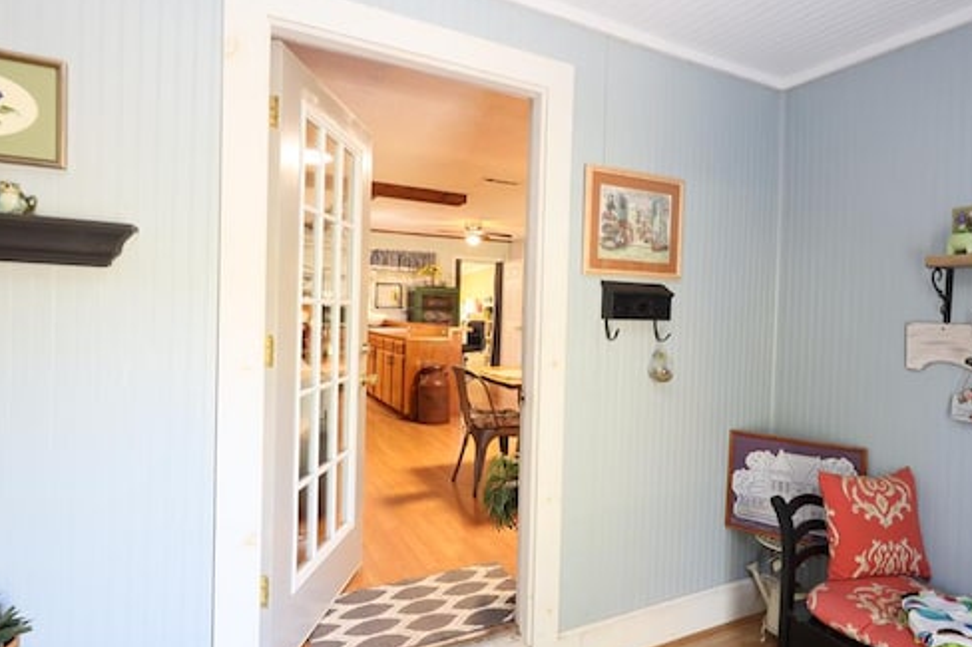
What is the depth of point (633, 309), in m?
2.170
